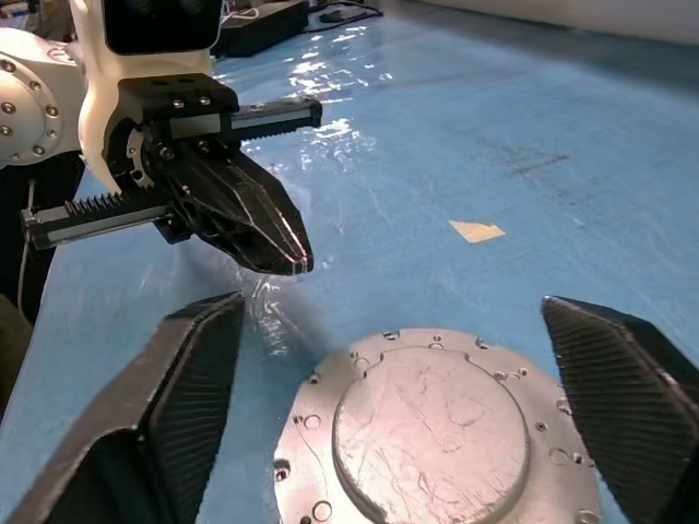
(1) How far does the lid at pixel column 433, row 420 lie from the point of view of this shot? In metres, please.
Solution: 0.127
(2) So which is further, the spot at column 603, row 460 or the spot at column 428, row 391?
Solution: spot at column 428, row 391
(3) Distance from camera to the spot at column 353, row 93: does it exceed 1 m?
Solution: No
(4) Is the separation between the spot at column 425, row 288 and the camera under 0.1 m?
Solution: No
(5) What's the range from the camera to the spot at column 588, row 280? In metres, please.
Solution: 0.233
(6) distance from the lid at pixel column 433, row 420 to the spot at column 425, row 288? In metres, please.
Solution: 0.126
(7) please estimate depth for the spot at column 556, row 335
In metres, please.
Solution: 0.097
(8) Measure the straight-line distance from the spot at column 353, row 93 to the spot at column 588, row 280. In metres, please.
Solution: 0.391
